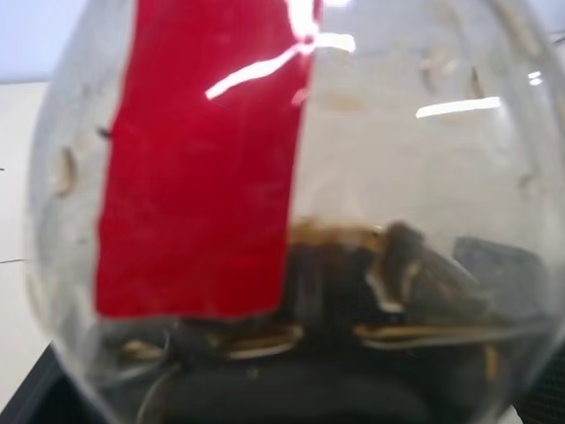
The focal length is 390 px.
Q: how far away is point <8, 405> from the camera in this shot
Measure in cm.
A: 6.3cm
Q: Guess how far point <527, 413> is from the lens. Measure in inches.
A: 2.8in
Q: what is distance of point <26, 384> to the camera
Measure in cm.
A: 6.5cm
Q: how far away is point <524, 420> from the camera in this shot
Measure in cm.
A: 7.2cm
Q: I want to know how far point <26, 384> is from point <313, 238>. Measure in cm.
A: 9.9cm
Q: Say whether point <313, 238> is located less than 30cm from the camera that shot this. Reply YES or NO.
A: YES
